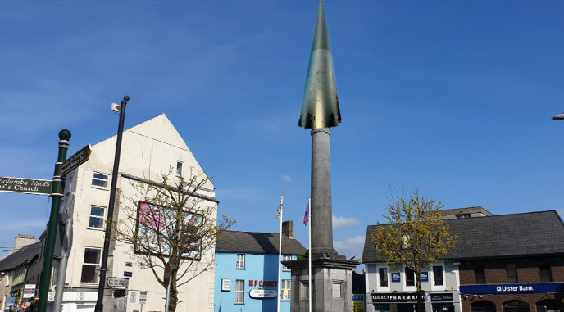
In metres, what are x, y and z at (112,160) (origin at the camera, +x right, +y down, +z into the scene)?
(-11.49, 0.28, 33.19)

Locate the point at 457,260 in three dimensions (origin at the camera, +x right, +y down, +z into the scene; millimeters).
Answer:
(16103, 9608, 44697)

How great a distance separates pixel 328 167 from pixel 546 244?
80.0ft

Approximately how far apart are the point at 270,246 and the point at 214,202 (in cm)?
1376

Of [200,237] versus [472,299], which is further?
[472,299]

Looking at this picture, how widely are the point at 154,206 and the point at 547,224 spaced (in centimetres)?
3415

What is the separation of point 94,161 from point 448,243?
2891 centimetres

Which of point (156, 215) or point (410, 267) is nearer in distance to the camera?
point (156, 215)

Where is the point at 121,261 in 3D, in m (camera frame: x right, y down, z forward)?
(-10.29, 6.79, 31.39)

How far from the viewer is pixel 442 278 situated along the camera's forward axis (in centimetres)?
4517

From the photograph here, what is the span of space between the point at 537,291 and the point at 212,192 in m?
28.3

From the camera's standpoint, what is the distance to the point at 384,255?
149 ft

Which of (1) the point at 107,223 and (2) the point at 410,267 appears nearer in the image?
(1) the point at 107,223

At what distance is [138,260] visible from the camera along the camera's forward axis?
107 ft

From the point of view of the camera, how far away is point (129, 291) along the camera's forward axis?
3144 cm

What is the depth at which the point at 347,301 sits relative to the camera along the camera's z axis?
26.7m

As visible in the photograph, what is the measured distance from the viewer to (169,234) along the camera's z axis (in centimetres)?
2505

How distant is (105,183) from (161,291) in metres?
8.54

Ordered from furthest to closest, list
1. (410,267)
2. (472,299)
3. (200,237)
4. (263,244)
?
(263,244) → (472,299) → (410,267) → (200,237)

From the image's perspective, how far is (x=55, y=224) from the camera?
37.4 feet

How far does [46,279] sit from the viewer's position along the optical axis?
1149 centimetres

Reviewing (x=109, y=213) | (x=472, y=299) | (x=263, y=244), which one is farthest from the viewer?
(x=263, y=244)

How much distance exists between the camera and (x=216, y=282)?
1806 inches
